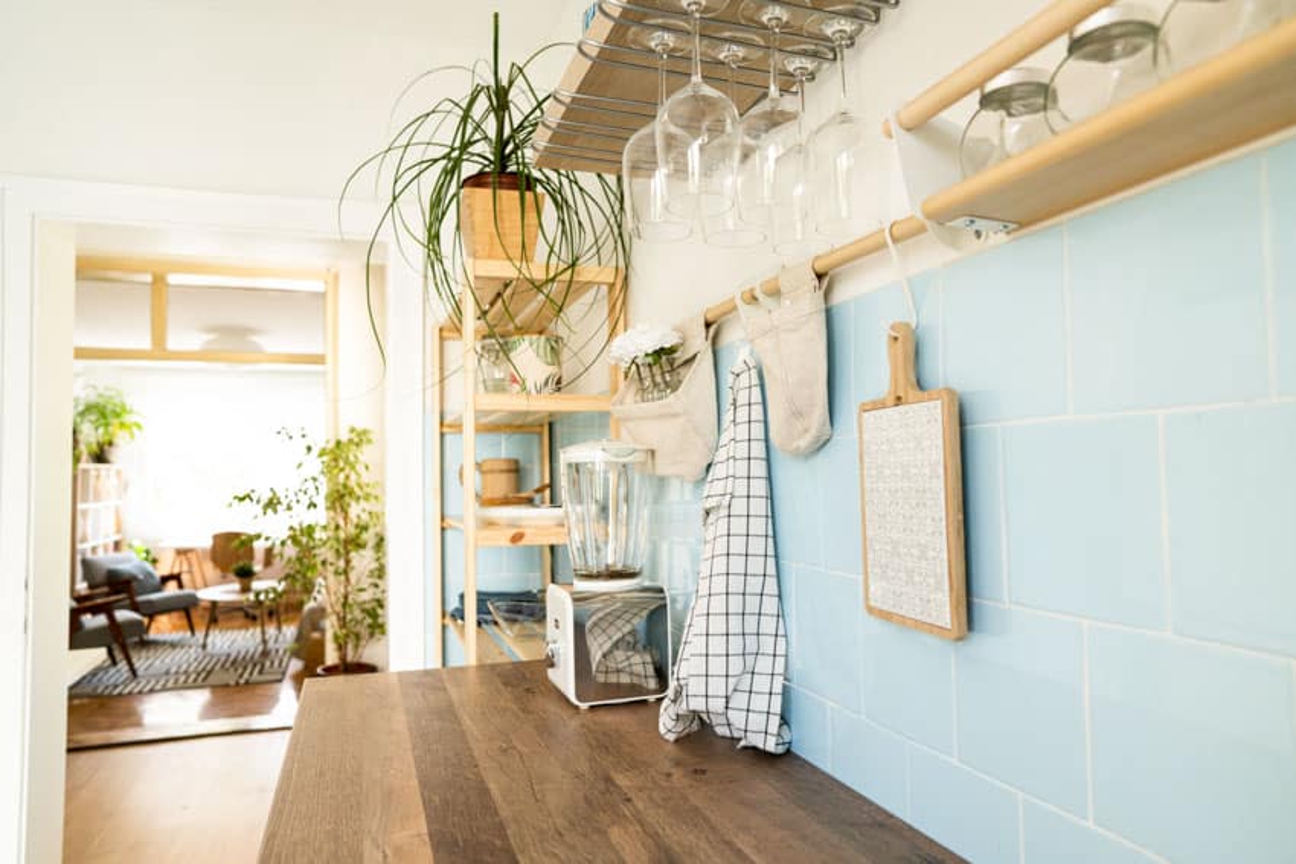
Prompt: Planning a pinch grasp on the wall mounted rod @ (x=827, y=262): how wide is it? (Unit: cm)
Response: 2.3

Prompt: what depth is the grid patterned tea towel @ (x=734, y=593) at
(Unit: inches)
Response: 58.4

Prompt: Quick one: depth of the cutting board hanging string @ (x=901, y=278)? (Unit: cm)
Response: 121.2

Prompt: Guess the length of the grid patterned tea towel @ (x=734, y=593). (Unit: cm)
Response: 51.5

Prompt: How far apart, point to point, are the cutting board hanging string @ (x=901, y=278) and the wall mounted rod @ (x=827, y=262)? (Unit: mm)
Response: 134

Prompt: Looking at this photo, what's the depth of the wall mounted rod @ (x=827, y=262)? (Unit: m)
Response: 1.326

